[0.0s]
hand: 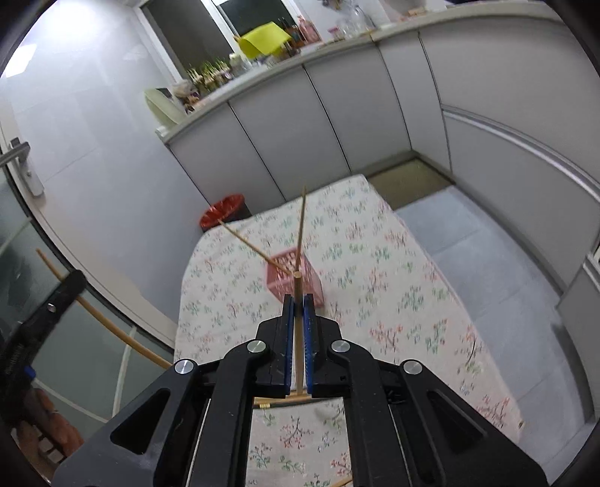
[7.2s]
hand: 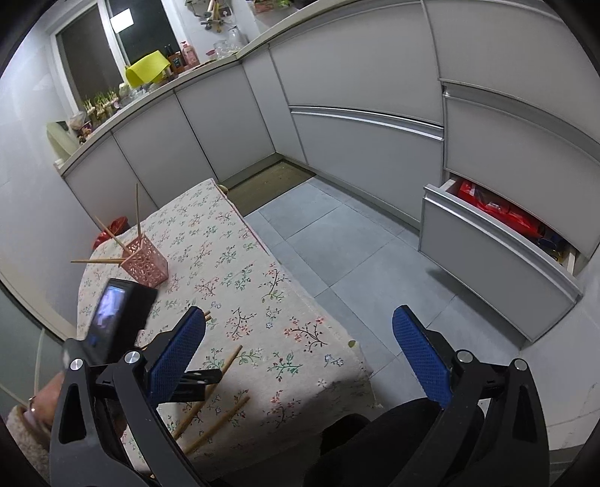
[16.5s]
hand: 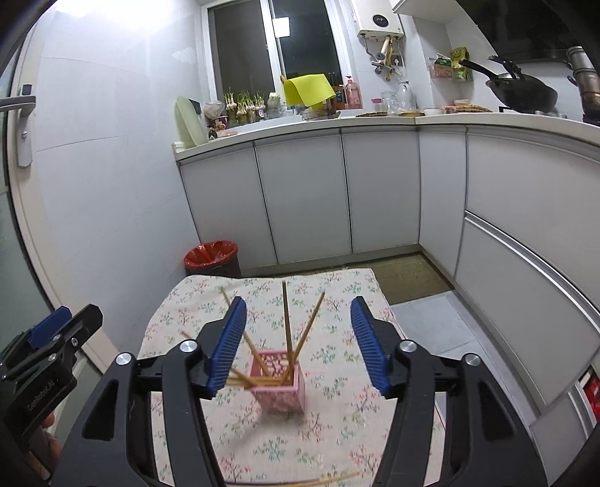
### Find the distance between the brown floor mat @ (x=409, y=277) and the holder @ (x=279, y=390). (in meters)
0.983

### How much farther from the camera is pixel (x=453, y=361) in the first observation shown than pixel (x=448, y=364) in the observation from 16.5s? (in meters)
0.166

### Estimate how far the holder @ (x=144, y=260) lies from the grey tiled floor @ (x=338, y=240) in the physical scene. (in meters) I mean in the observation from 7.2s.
0.621

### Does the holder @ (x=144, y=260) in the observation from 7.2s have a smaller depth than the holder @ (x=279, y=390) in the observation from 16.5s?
No

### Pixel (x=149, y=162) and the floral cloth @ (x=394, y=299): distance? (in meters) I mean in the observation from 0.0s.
1.062

